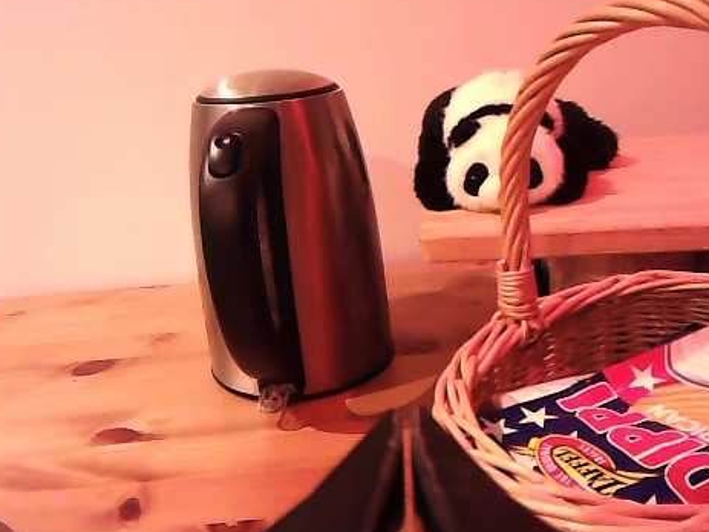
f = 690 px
What's the distance from my viewpoint to the spot at pixel 337,505? Answer in a sentence. -> I'd estimate 93 mm.
What's the distance from my viewpoint to the spot at pixel 578,117? Answer in a sentence. -> I'd estimate 528 mm.
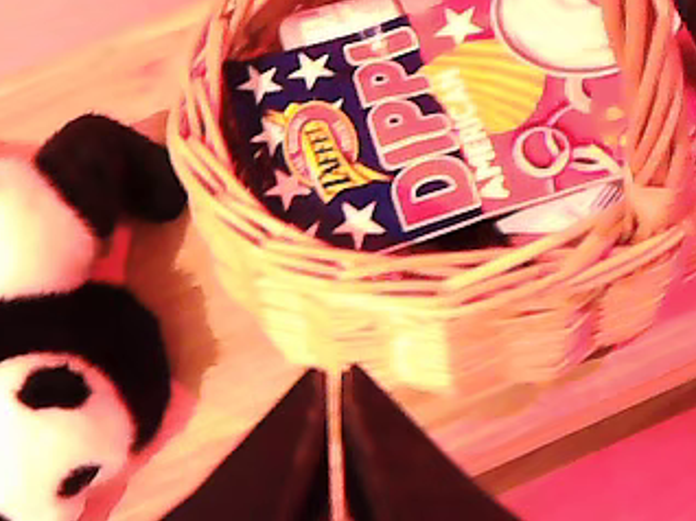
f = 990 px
What's the distance from my viewpoint to the spot at pixel 458,47? Answer in a sentence. -> I'd estimate 357 mm.
What's the distance from my viewpoint to the spot at pixel 557,244? Answer in a sentence. -> I'd estimate 296 mm.
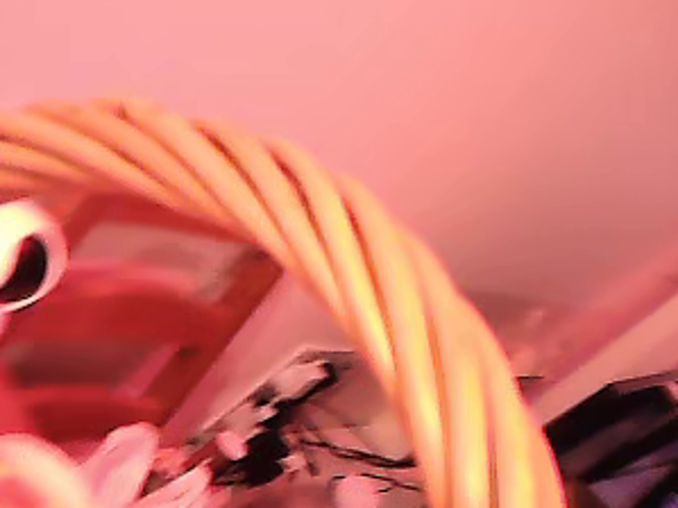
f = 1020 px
What's the distance from my viewpoint to the spot at pixel 615,227? Answer in a sentence. -> I'd estimate 1805 mm.
What's the distance from my viewpoint to the spot at pixel 513,305? Answer in a sentence. -> I'd estimate 1876 mm.
